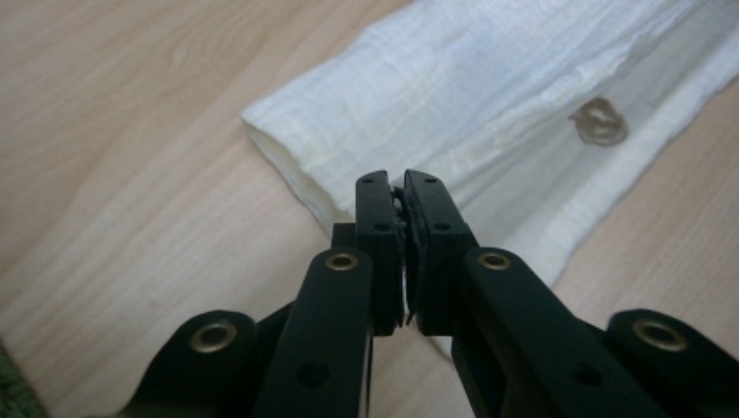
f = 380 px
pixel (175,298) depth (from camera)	144 mm.
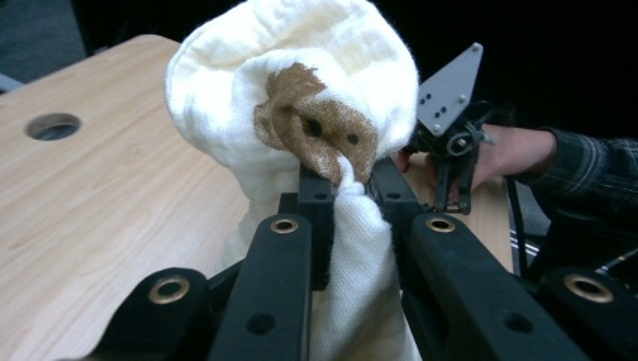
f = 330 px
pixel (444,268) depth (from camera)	62 mm.
